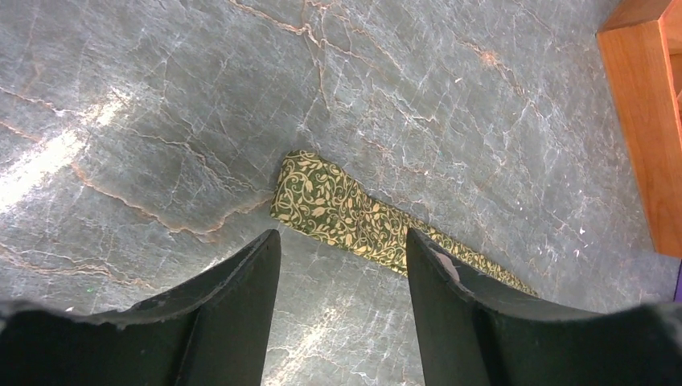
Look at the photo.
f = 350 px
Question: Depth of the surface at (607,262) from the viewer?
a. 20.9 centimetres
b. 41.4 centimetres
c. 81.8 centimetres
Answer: b.

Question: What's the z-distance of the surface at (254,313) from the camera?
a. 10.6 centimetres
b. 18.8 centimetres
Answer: a.

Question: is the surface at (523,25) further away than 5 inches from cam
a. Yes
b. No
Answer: a.

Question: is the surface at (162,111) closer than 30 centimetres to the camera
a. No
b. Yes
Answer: b.

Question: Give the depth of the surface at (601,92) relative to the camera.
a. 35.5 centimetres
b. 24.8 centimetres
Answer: a.

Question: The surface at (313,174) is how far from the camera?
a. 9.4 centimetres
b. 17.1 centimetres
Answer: b.

